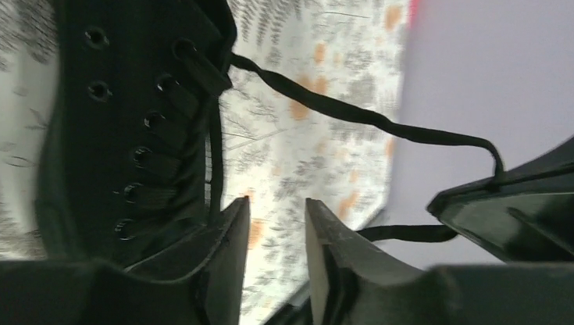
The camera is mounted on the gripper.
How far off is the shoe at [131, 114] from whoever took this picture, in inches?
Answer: around 5.4 in
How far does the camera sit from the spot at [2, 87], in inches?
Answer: around 5.4 in
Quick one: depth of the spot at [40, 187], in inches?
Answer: around 5.9 in
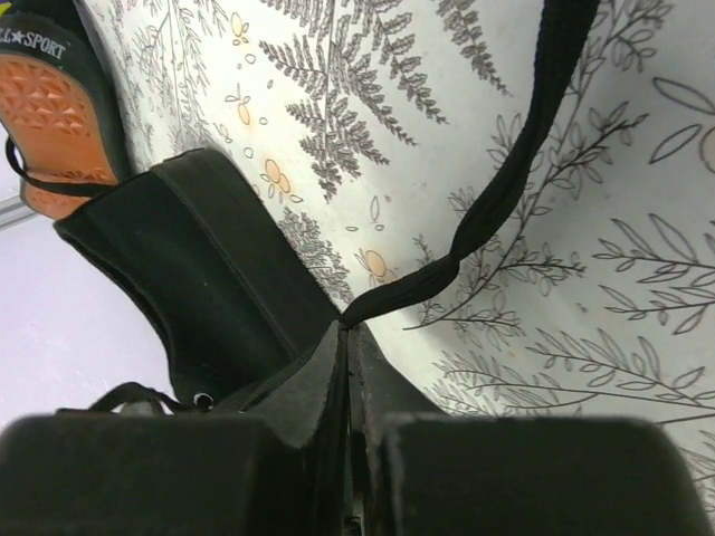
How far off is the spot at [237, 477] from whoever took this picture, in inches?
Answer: around 1.2 in
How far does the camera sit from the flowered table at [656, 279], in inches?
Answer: around 3.4 in
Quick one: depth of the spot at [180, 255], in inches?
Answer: around 7.8 in
